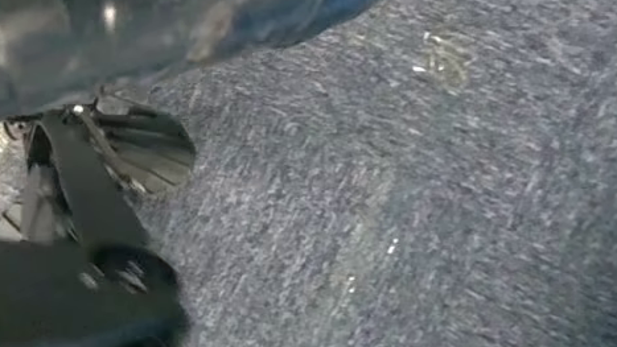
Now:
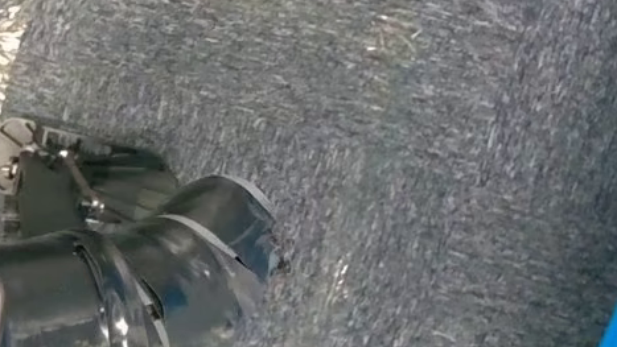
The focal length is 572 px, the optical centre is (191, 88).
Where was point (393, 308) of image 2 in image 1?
[397, 335]
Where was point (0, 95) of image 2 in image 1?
moved
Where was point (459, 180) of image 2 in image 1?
[488, 219]
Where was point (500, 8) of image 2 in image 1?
[566, 48]
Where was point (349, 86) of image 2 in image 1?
[389, 104]
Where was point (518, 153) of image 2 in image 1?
[558, 203]
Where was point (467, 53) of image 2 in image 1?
[521, 90]
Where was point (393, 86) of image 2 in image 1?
[435, 112]
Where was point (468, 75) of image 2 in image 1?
[518, 113]
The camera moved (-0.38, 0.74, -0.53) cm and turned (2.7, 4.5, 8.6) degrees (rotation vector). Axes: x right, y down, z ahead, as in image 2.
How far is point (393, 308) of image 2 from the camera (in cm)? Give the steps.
In image 1: (397, 335)
Lens distortion: small
Without the rotation = (397, 335) rotated by (-2.7, -4.5, -8.6) degrees = (387, 330)
Shift in y = 330 - 308 = 22 px
Pixels from centre = 330 - 88 = 242 px
Depth = (focal length * move down - pixels from centre * move ahead) / shift = (572 * 0.74 - 242 * (-0.53)) / 22 = (423.28 - (-128.26)) / 22 = 551.54 / 22 = 25.1 cm
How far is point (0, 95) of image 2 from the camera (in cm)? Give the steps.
In image 1: it moved, so can't triangulate
Estimated depth: about 23.6 cm
